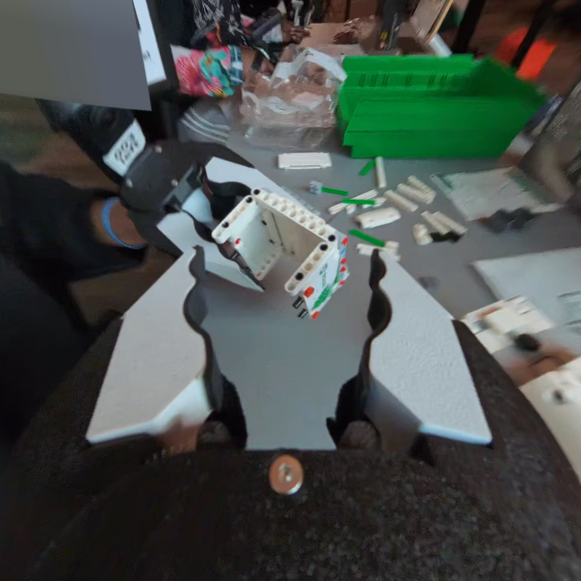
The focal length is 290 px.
Input: The spot at pixel (x=279, y=253) to the spot at pixel (x=61, y=509), how far?
(a) 62 cm
(b) 102 cm
(c) 38 cm
(d) 23 cm
Output: d
Input: The spot at pixel (x=441, y=379) is less than 20 cm from camera, true?
(a) No
(b) Yes
Output: b
Input: Need depth of the spot at pixel (x=64, y=193) from the camera.
(a) 23 cm
(b) 37 cm
Output: b
Input: Let me know the depth of the spot at pixel (x=164, y=116).
(a) 91 cm
(b) 44 cm
Output: a
